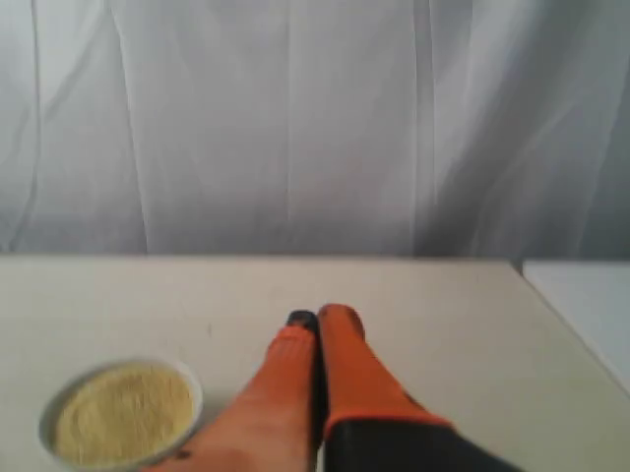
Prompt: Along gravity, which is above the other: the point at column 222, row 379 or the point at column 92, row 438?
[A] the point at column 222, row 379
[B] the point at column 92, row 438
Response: B

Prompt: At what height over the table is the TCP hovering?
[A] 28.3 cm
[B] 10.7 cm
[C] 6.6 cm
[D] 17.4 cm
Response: A

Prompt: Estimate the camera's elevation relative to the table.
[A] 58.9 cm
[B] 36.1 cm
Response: B

